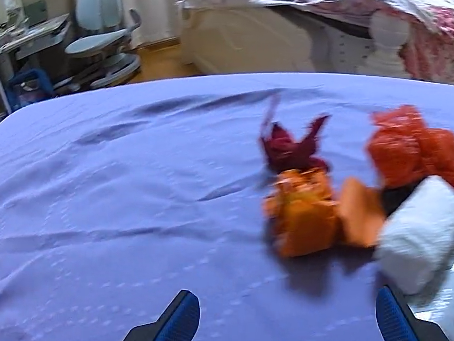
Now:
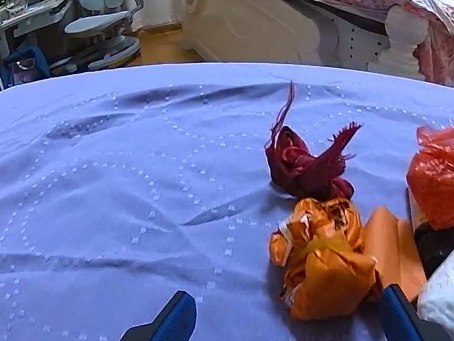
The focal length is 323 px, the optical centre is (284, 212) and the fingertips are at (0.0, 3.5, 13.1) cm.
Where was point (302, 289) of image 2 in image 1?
[288, 233]
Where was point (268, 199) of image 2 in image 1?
[264, 178]
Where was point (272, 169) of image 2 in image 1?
[267, 156]
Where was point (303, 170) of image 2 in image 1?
[289, 153]
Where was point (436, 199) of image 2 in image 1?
[388, 163]
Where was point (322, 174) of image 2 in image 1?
[303, 155]
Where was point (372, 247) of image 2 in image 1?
[341, 203]
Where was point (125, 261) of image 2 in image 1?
[154, 228]
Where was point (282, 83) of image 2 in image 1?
[274, 89]
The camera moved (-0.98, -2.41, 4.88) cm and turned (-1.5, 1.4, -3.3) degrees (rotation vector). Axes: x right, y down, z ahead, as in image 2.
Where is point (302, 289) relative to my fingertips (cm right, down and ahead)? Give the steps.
Match in image 1: (288, 233)
Lens distortion: small
Without the rotation = (288, 233) rotated by (1.5, -1.4, 3.3) degrees = (279, 224)
Parallax in y = 224 − 289 = -65 px
Pixels from centre = 224 − 212 = 12 px
Depth = (focal length × move down − pixels from centre × move ahead) / parallax = (323 × (-2.41) − 12 × 4.88) / (-65) = (-778.43 − 58.56) / (-65) = -836.99 / (-65) = 12.9 cm
Right of the camera = (x − centre x) × depth / focal length = (302 − 284) × 12.9 / 323 = 0.7 cm
Down from the camera = (y − centre y) × depth / focal length = (289 − 212) × 12.9 / 323 = 3.1 cm
From the fingertips = (right, down, depth) − fingertips = (0.7, 3.1, 12.9) − (0.0, 3.5, 13.1) = (0.7, -0.4, -0.2) cm
Would closing now pinch that exact spot? yes
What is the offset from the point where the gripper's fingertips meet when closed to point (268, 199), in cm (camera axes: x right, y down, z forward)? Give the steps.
Match in image 1: (264, 178)
Lens distortion: small
Without the rotation = (264, 178) rotated by (1.5, -1.4, 3.3) degrees = (258, 168)
Parallax in y = 168 − 199 = -31 px
Pixels from centre = 168 − 212 = -44 px
Depth = (focal length × move down − pixels from centre × move ahead) / parallax = (323 × (-2.41) − (-44) × 4.88) / (-31) = (-778.43 − (-214.72)) / (-31) = -563.71 / (-31) = 18.2 cm
Right of the camera = (x − centre x) × depth / focal length = (268 − 284) × 18.2 / 323 = -0.9 cm
Down from the camera = (y − centre y) × depth / focal length = (199 − 212) × 18.2 / 323 = -0.7 cm
From the fingertips = (right, down, depth) − fingertips = (-0.9, -0.7, 18.2) − (0.0, 3.5, 13.1) = (-0.9, -4.2, 5.1) cm
Would closing now pinch that exact spot? no
